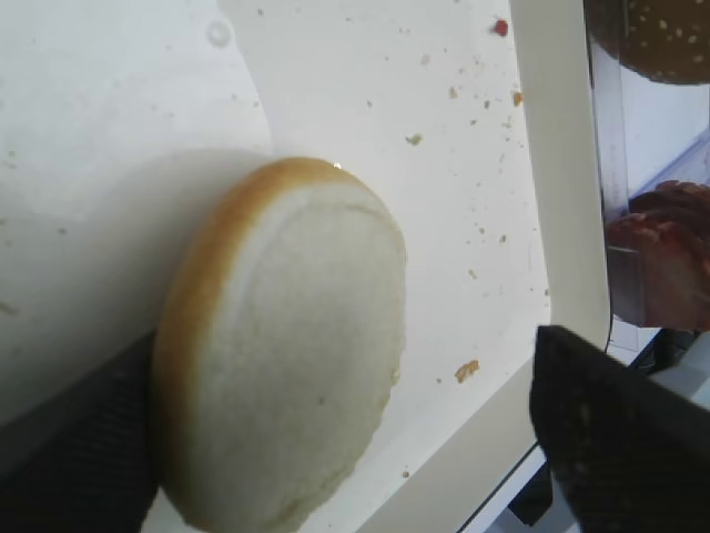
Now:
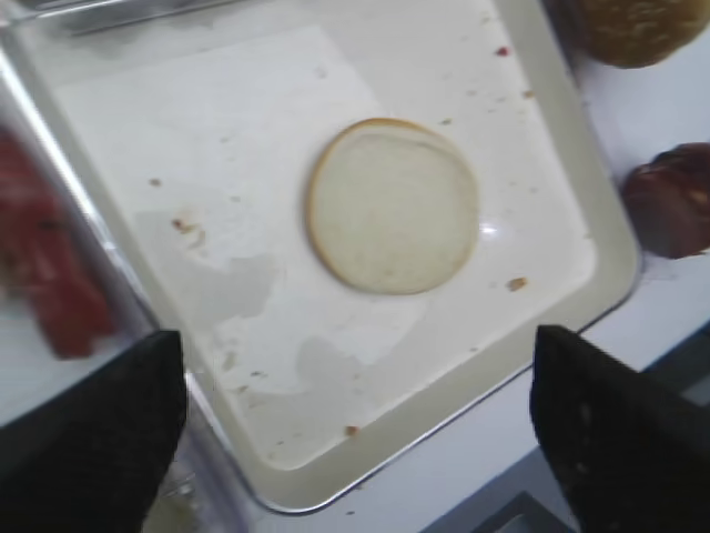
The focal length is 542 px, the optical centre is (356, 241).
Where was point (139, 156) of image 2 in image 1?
out of view
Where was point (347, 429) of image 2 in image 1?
out of view
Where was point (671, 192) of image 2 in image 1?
[677, 264]
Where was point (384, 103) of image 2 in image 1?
[321, 101]
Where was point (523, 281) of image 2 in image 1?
[473, 366]
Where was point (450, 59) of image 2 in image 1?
[428, 29]
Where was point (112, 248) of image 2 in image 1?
out of view
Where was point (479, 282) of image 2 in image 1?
[426, 378]
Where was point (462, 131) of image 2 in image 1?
[429, 153]
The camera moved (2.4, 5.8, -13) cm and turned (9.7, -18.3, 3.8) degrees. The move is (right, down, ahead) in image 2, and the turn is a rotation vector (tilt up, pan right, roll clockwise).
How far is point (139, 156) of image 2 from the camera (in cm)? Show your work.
Match in image 1: out of view, so can't triangulate
Depth by eye: about 24.4 cm
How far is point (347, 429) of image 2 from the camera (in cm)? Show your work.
Match in image 1: out of view, so can't triangulate
Depth by eye: about 28.0 cm
